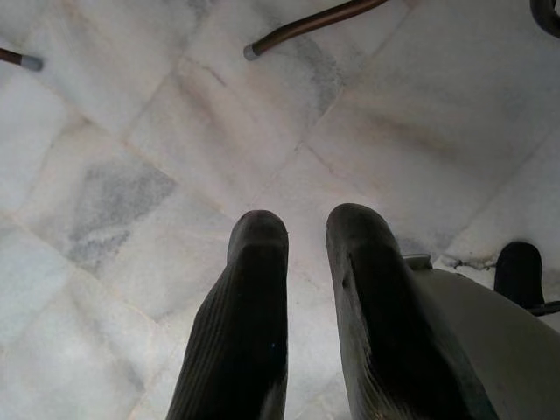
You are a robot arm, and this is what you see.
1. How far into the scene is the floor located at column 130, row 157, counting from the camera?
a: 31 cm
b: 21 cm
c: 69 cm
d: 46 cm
c
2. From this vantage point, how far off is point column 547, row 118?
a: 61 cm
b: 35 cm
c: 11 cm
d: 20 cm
a
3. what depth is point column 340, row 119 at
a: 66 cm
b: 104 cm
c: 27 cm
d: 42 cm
a
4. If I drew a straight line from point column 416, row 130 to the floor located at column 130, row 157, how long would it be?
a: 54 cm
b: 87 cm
a
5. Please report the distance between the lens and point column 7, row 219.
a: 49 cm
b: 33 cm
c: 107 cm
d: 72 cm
d
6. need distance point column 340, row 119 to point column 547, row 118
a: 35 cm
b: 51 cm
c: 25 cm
a
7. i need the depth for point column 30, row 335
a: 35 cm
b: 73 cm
b
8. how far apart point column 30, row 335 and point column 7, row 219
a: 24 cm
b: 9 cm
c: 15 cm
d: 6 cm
a
